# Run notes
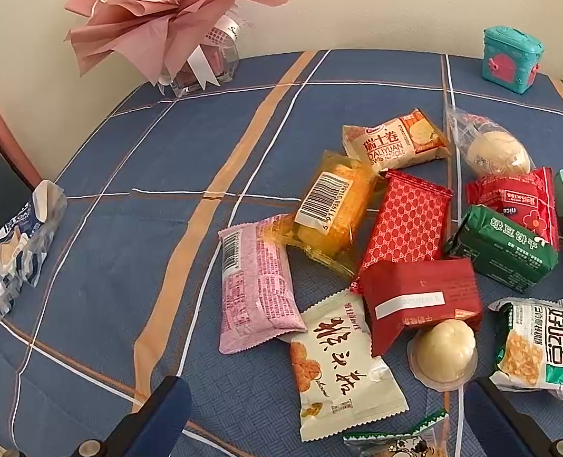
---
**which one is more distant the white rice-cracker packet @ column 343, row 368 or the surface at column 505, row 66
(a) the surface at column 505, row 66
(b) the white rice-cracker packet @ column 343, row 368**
(a) the surface at column 505, row 66

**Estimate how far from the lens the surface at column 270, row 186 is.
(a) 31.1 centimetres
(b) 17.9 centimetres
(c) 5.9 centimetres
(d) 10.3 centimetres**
(a) 31.1 centimetres

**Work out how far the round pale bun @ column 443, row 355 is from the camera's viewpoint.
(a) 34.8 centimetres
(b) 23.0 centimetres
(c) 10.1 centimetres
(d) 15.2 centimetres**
(d) 15.2 centimetres

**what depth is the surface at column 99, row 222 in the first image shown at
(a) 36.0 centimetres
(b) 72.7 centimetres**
(a) 36.0 centimetres

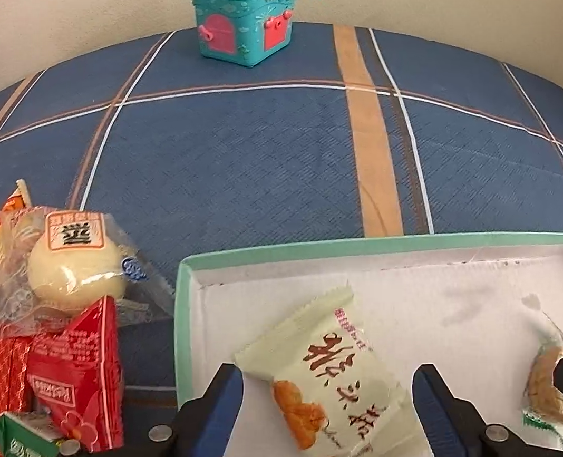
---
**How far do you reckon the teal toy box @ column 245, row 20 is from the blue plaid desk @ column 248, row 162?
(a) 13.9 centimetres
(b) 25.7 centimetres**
(a) 13.9 centimetres

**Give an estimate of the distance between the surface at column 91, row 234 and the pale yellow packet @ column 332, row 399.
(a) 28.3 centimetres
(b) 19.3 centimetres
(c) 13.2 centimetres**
(c) 13.2 centimetres

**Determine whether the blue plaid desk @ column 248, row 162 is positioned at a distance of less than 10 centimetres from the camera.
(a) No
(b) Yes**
(a) No

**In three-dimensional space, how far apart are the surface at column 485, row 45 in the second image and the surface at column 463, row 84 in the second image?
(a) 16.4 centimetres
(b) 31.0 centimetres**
(a) 16.4 centimetres

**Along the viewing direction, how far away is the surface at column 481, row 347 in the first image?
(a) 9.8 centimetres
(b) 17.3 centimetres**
(b) 17.3 centimetres

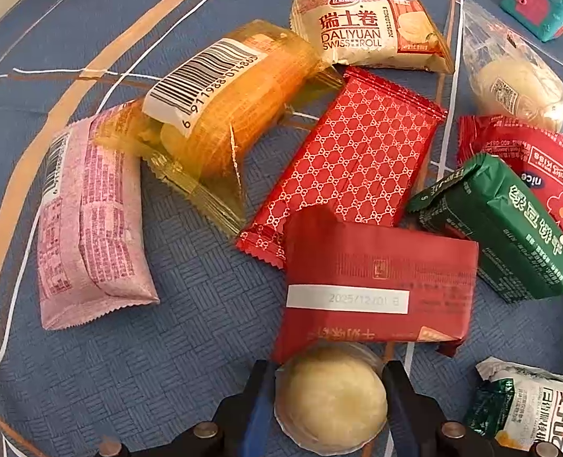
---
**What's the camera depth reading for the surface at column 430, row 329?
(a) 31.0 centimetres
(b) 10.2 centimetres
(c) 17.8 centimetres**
(b) 10.2 centimetres

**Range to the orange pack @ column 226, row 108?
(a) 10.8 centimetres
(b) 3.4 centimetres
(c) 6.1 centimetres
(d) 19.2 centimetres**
(a) 10.8 centimetres

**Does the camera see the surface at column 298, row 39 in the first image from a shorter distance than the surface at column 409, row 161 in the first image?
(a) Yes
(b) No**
(b) No

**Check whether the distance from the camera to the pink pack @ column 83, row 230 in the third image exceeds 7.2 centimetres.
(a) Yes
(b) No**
(a) Yes

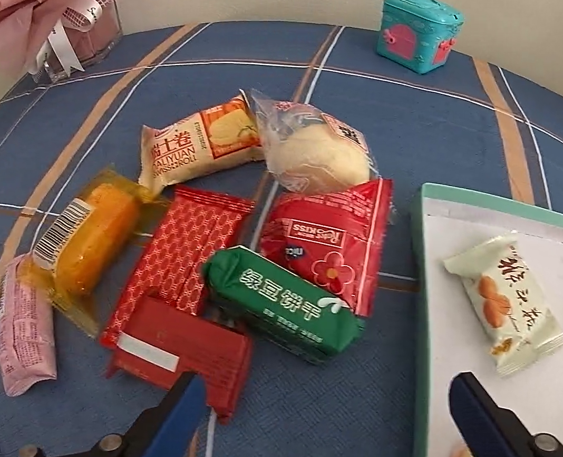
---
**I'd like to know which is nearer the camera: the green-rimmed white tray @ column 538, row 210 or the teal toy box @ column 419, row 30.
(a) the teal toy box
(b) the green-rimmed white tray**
(b) the green-rimmed white tray

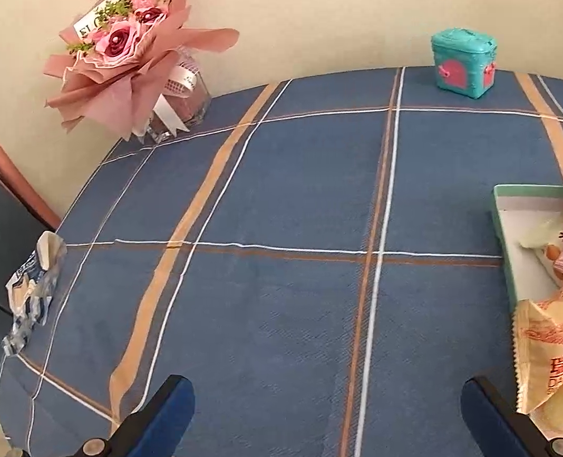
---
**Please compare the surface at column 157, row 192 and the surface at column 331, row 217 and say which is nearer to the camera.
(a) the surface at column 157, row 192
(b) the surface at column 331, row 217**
(b) the surface at column 331, row 217

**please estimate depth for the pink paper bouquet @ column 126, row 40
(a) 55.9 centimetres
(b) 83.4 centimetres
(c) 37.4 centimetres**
(c) 37.4 centimetres

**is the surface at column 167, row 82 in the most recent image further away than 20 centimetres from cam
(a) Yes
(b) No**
(a) Yes

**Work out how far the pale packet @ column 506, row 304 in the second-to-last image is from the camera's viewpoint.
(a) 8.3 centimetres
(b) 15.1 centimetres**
(b) 15.1 centimetres

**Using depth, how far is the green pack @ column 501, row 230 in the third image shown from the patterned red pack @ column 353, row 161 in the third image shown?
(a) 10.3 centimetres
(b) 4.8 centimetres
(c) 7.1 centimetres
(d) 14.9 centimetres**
(c) 7.1 centimetres

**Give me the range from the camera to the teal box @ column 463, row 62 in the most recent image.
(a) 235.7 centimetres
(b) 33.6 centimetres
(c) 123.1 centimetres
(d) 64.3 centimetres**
(b) 33.6 centimetres

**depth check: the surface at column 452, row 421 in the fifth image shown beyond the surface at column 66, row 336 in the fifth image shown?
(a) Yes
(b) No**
(b) No

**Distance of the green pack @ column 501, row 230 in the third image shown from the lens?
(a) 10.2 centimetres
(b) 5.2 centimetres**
(a) 10.2 centimetres

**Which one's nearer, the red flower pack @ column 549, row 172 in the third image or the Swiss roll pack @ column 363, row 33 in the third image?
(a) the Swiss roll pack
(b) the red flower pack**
(b) the red flower pack

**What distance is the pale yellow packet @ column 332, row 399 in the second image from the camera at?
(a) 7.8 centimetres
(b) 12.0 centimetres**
(b) 12.0 centimetres

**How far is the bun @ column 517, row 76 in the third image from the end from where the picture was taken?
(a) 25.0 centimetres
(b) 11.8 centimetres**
(b) 11.8 centimetres

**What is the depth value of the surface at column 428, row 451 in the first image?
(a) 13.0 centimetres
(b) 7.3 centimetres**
(a) 13.0 centimetres

